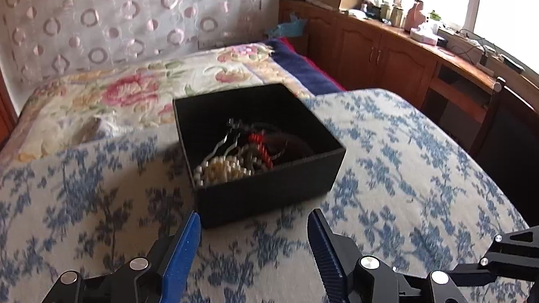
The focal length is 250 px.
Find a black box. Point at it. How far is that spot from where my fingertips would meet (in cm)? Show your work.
Where the fingertips would meet: pixel (254, 217), depth ≈ 13.1 cm
Black box: pixel (202, 115), depth ≈ 26.3 cm
Forward = object depth − fingertip depth = 26.3 − 13.1 = 13.2 cm
Right of the fingertips ≈ -5.7 cm
Down from the fingertips ≈ -7.5 cm
Total distance = √(forward² + right² + down²) = √(13.2² + (-5.7)² + (-7.5)²) = 16.2 cm
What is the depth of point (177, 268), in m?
0.077
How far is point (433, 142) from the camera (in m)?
0.309
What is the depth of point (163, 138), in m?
0.285
